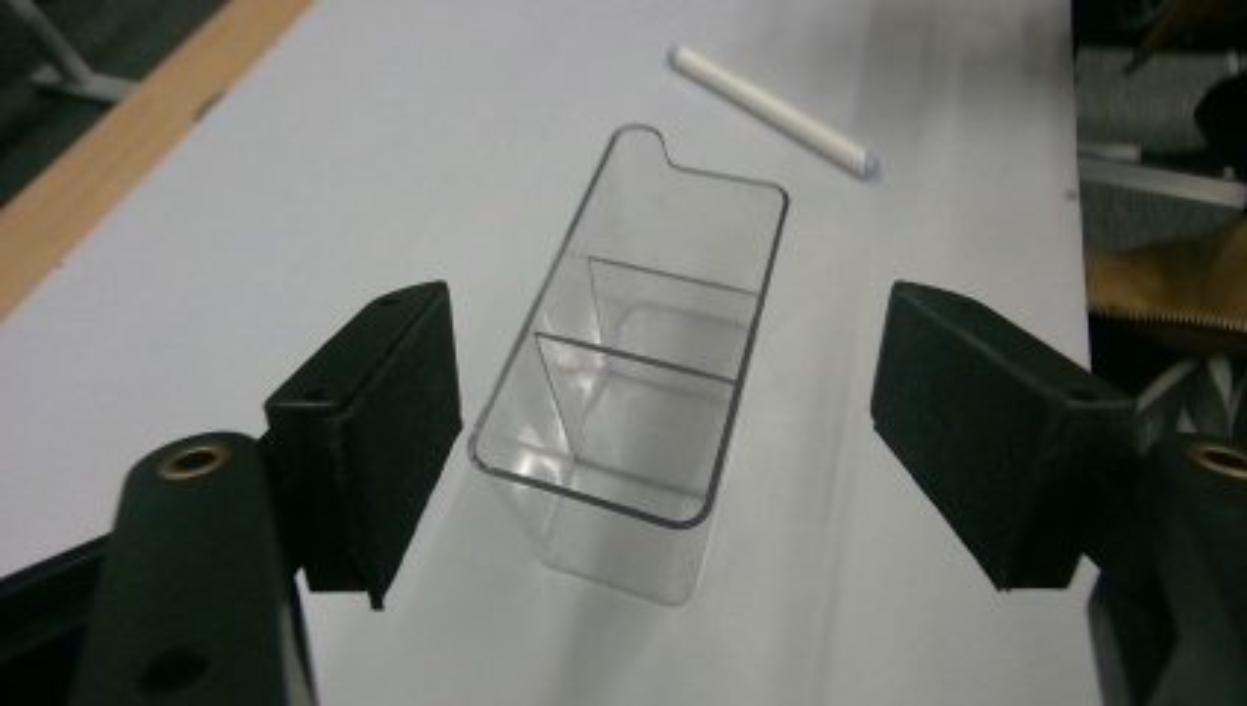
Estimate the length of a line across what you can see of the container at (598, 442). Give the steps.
Real size ~ 15.1 cm
Opposite edges: (565, 568), (693, 171)
Size in the image = sqrt((693 - 565)**2 + (568 - 171)**2) = 417 px
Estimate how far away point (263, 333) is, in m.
0.31
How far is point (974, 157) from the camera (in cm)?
33.5
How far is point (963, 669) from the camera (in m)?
0.21
